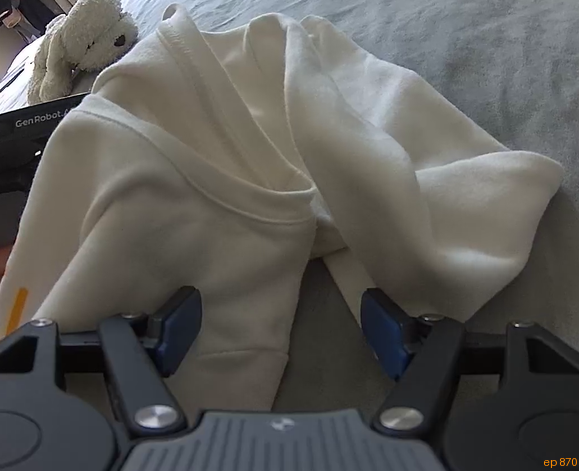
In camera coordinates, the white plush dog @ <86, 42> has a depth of 52.7 cm.
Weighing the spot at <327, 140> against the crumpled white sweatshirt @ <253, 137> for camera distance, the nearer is the spot at <327, 140>.
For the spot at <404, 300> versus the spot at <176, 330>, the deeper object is the spot at <404, 300>.
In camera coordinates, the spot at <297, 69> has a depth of 14.6 cm.
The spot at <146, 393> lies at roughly 6.5 cm from the camera.
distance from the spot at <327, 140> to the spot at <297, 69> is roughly 3.6 cm
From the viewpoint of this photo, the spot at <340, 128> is 13.0 cm away.
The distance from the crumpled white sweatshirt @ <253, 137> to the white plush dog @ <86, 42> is 53.7 cm.
